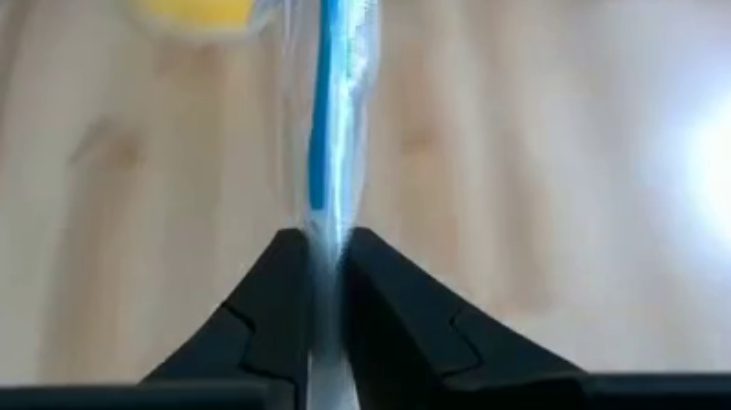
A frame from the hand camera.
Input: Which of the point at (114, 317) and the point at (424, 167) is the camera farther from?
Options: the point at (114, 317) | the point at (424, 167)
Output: the point at (424, 167)
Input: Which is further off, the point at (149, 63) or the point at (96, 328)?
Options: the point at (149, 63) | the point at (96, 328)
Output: the point at (149, 63)
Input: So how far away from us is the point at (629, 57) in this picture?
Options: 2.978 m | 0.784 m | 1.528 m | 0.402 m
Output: 0.402 m
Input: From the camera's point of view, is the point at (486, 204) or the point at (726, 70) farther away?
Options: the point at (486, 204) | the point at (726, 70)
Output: the point at (726, 70)
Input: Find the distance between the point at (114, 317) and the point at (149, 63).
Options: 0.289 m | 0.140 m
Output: 0.140 m
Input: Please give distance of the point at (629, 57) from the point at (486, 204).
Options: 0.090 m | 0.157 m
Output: 0.157 m
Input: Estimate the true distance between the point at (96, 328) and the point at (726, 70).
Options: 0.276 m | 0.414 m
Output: 0.414 m
